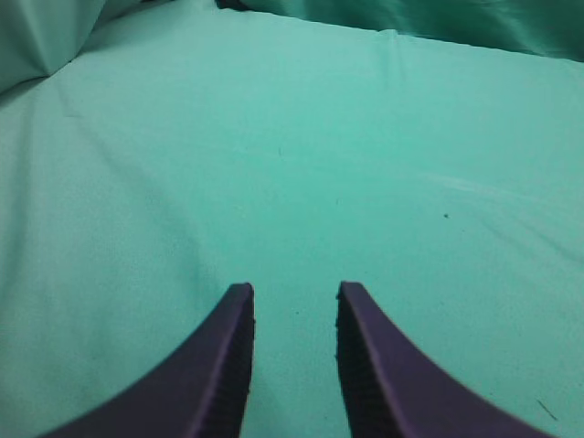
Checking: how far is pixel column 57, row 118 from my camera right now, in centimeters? I'd say 40.8 centimeters.
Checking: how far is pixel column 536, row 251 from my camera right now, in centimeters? I'd say 33.0 centimeters.
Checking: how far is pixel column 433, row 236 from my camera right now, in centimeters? I'd say 33.1 centimeters.
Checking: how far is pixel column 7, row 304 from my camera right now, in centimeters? I'd say 26.4 centimeters.
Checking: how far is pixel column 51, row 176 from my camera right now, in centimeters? I'd say 35.0 centimeters.
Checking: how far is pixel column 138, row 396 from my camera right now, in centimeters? I'd say 7.0 centimeters.
